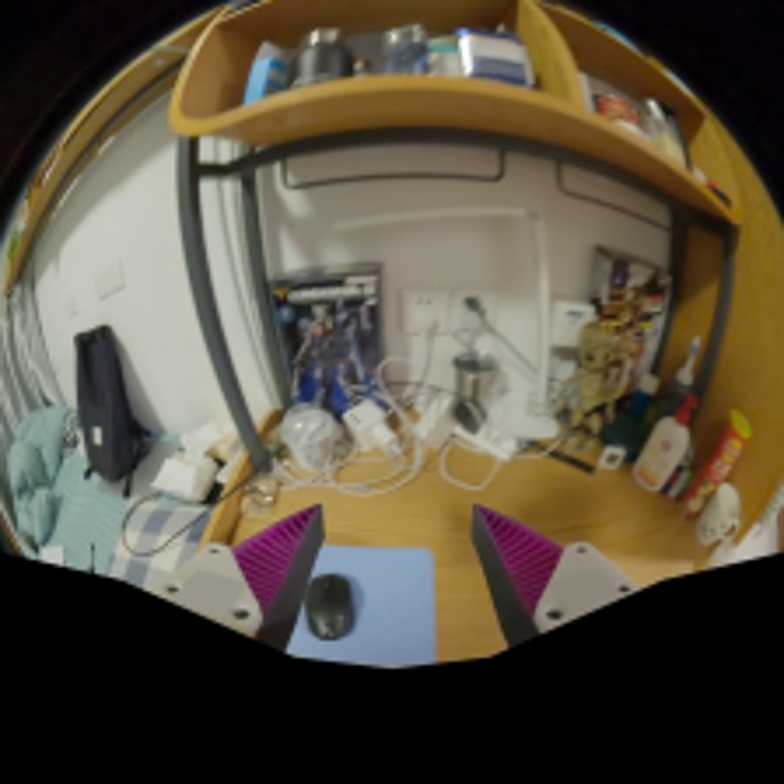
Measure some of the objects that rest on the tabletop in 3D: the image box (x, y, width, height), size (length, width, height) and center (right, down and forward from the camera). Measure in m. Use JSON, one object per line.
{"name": "white power adapter", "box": [343, 399, 56, 56], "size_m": [0.104, 0.064, 0.066], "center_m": [-0.038, 0.078, 0.552]}

